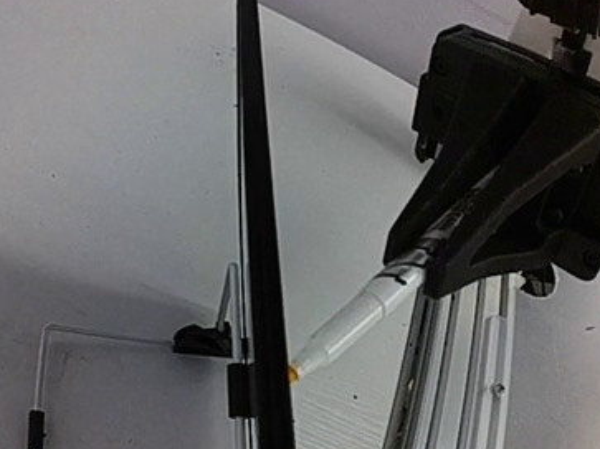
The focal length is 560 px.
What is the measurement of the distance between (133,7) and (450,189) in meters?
0.597

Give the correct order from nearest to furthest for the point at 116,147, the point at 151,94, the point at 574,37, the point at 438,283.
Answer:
the point at 438,283
the point at 574,37
the point at 116,147
the point at 151,94

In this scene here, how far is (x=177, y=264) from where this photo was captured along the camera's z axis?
452 millimetres

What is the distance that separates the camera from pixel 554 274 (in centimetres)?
62.2

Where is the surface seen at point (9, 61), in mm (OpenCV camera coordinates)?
(-299, -169, 512)

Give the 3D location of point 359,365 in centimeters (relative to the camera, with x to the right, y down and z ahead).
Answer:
(5.0, 11.9, 46.4)

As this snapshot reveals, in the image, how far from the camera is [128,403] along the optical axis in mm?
369

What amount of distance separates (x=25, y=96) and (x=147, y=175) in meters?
0.152

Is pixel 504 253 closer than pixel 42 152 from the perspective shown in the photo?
Yes

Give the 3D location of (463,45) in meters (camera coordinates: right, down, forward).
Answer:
(0.060, -0.065, 0.193)

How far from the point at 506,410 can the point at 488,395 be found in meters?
0.025

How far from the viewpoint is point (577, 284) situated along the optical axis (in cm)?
63.8

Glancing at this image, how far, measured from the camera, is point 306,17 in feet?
2.528

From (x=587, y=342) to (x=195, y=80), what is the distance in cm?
53.5

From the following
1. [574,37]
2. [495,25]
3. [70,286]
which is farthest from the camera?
[495,25]

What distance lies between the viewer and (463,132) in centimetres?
17.0

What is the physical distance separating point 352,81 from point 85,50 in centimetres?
33.7

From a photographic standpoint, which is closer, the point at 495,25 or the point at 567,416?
the point at 567,416

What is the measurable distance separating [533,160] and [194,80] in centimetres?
49.3

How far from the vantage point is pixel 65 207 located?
0.442 meters

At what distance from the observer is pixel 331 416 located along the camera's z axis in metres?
0.425

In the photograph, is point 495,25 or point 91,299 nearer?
point 91,299

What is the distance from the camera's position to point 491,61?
0.602 ft
